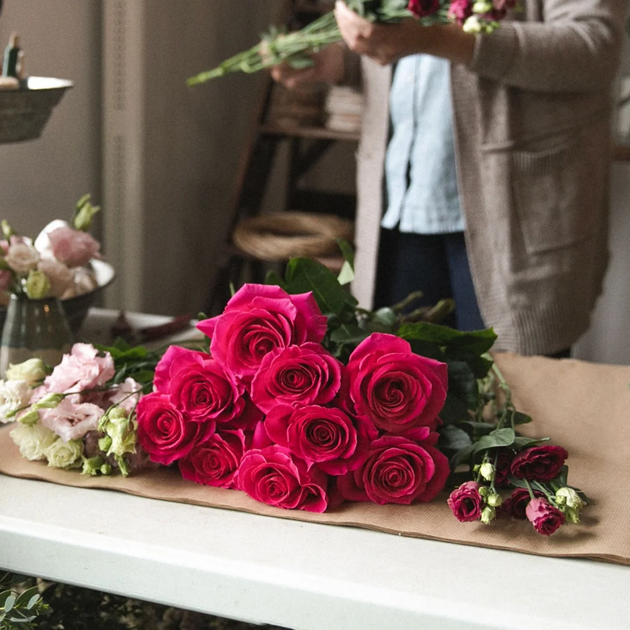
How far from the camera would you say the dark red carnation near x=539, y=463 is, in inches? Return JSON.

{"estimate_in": 38.8}

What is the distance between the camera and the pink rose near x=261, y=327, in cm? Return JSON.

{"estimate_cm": 99.4}

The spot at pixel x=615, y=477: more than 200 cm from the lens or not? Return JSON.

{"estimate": false}

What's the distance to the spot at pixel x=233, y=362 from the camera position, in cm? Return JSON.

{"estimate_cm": 99.5}

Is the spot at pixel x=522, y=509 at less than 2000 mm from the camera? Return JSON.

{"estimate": true}

